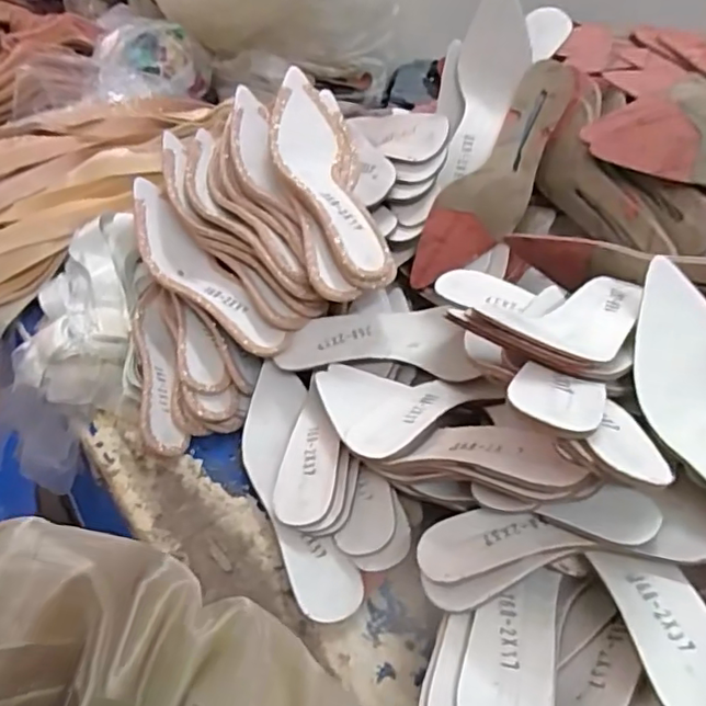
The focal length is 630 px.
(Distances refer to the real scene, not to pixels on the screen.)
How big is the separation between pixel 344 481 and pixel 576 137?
0.373 metres

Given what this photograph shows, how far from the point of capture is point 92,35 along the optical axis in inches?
45.22

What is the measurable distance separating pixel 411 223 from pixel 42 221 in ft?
1.359

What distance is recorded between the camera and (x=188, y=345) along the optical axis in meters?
0.592

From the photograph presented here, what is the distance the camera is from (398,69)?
1.260 m

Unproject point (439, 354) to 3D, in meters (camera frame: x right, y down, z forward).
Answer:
(0.076, 0.001, 0.554)

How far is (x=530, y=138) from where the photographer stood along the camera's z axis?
0.581 m

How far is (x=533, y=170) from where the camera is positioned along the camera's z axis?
576mm

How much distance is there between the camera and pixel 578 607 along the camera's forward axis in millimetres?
404

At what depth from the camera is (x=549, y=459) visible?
380 millimetres

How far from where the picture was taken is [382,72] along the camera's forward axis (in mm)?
1191

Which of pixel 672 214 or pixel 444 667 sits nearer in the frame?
pixel 444 667

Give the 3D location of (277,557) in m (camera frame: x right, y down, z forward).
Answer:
(-0.059, 0.161, 0.495)

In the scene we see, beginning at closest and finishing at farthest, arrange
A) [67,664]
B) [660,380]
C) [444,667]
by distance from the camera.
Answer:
[67,664], [444,667], [660,380]

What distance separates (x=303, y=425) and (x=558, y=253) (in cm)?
26.2

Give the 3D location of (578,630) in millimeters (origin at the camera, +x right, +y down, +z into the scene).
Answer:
(140, 173, 392)

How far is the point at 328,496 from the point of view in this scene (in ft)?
1.566

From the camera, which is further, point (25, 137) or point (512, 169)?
point (25, 137)

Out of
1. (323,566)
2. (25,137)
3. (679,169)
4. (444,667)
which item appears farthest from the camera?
(25,137)

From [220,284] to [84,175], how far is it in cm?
25.8

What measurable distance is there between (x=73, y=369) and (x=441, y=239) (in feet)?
1.185

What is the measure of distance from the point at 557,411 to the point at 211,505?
0.316 meters
